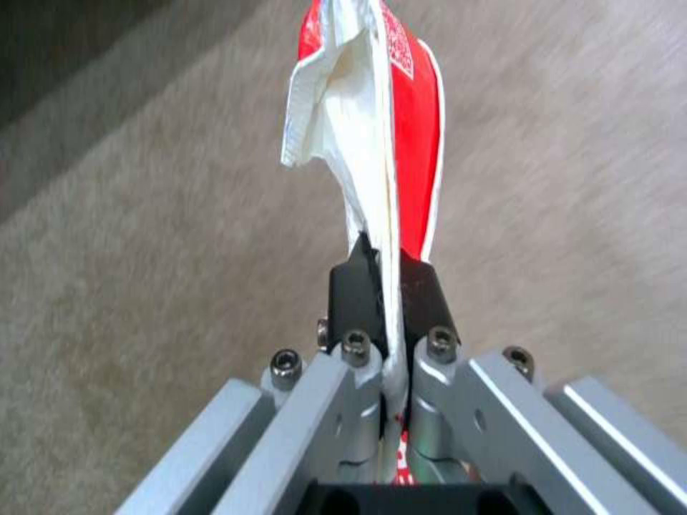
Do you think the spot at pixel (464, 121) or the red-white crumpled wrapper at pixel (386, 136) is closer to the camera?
It's the red-white crumpled wrapper at pixel (386, 136).

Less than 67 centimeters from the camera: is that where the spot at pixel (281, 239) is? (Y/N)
Y.

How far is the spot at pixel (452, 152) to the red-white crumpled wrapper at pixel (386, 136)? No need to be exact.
Around 30 centimeters, point to point.

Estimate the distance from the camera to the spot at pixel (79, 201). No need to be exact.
Somewhere near 42 centimeters.

